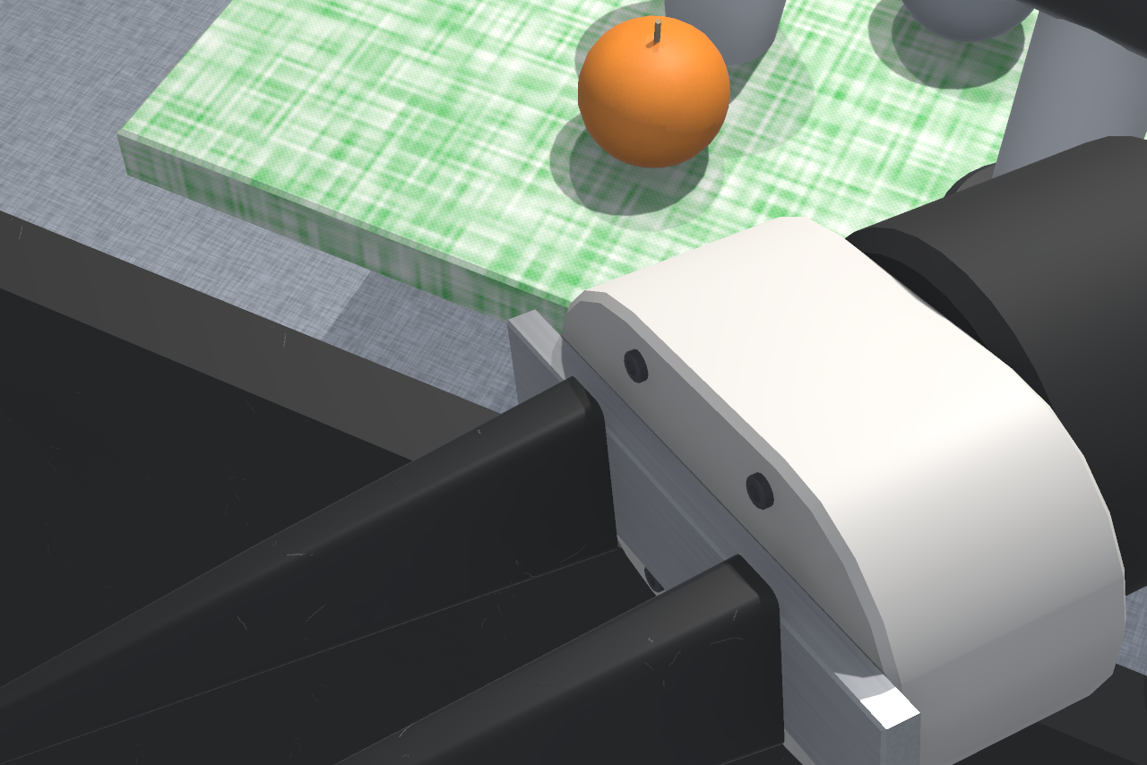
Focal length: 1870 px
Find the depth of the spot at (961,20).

79.6 cm

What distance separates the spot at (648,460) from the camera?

27.5 cm

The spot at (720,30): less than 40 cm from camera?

nope

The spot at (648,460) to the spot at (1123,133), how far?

42.4 cm

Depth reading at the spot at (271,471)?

45.1 cm

